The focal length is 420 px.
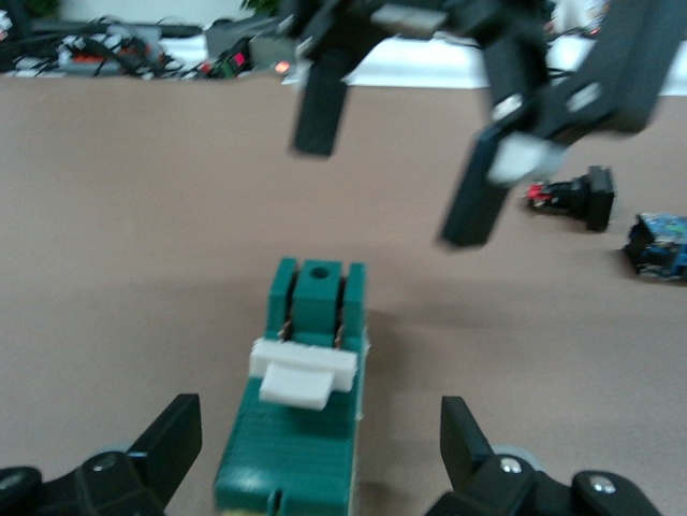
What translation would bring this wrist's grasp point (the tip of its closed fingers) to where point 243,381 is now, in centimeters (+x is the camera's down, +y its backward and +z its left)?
(-0.6, -3.3, 3.9)

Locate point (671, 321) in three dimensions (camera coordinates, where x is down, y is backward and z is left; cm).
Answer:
(3.4, -23.7, -18.7)

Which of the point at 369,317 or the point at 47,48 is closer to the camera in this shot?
the point at 369,317

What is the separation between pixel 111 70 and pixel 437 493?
779 millimetres

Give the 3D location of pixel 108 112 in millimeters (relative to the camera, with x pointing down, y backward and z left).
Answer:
(-188, -517, 298)

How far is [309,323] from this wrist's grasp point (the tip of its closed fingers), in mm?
39

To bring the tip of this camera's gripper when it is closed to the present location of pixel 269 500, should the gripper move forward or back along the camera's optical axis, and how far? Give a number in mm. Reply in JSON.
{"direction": "back", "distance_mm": 39}

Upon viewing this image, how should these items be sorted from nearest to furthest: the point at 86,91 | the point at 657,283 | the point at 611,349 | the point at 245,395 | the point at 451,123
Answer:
1. the point at 245,395
2. the point at 611,349
3. the point at 657,283
4. the point at 451,123
5. the point at 86,91

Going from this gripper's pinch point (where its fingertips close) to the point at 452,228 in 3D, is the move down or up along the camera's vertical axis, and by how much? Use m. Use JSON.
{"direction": "up", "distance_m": 0.076}

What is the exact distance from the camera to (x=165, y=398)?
0.620 ft

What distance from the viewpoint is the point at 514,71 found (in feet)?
0.47

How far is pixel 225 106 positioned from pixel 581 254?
457 millimetres

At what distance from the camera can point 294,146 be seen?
215mm

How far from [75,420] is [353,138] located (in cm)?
37.1

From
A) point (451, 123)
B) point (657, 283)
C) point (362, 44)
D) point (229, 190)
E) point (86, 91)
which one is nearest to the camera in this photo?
point (362, 44)

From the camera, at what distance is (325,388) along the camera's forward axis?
0.14m

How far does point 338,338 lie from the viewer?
0.574 feet

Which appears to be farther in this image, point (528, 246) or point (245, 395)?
point (528, 246)

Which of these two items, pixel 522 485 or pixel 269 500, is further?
pixel 269 500

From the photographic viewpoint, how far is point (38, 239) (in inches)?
11.37

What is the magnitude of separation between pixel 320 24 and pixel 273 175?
0.671 feet

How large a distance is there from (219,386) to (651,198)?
1.257 feet

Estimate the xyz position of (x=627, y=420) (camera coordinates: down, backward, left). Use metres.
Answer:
(0.071, -0.185, -0.126)

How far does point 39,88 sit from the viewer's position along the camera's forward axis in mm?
596

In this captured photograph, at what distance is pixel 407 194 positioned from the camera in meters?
0.36

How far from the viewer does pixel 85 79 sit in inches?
25.54

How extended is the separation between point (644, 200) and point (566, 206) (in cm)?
9.0
